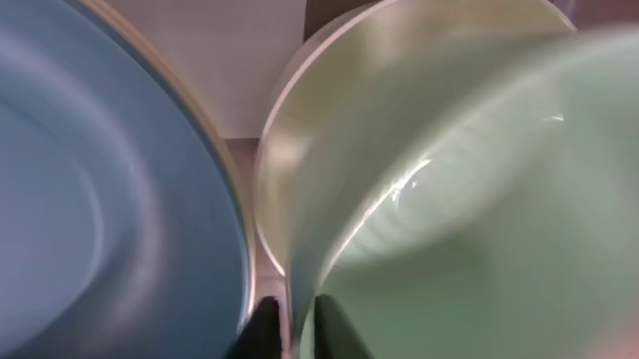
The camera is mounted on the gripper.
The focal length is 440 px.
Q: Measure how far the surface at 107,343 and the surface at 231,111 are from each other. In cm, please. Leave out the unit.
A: 10.1
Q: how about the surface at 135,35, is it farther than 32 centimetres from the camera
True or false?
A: False
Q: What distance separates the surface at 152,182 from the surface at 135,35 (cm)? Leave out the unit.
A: 5.1
